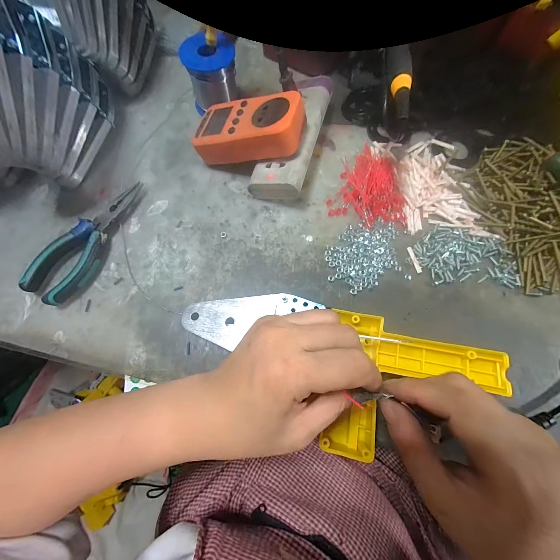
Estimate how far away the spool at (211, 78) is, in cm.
31.5
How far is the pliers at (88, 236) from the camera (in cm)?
27.0
